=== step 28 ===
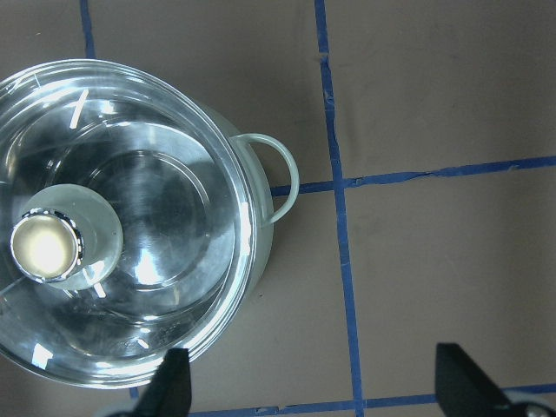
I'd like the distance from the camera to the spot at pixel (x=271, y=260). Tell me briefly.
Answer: Close to 42.4 cm.
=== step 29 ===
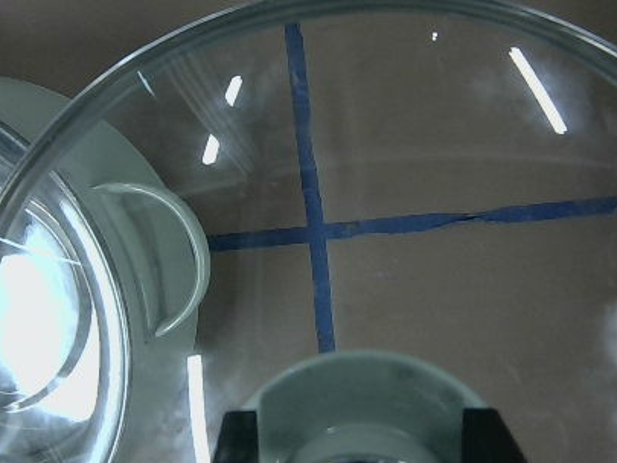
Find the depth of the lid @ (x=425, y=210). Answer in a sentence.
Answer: The depth is 41.2 cm.
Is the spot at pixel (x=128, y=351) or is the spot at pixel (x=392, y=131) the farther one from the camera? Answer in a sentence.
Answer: The spot at pixel (x=392, y=131) lies farther out.
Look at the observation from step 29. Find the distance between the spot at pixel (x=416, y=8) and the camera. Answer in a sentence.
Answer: That's 19.1 cm.
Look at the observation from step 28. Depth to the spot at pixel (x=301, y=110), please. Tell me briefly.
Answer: Around 41.1 cm.
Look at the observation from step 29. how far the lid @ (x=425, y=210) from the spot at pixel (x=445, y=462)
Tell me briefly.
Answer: About 27.1 cm apart.
